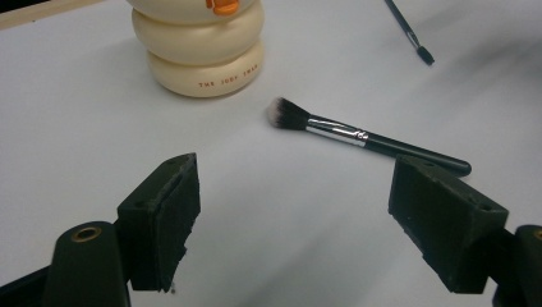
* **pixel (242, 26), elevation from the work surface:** 5.9 centimeters
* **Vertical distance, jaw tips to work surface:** 7.2 centimeters
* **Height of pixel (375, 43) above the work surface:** 0.0 centimeters
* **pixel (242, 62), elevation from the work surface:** 3.1 centimeters
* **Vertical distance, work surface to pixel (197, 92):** 1.5 centimeters
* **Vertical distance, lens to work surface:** 16.7 centimeters
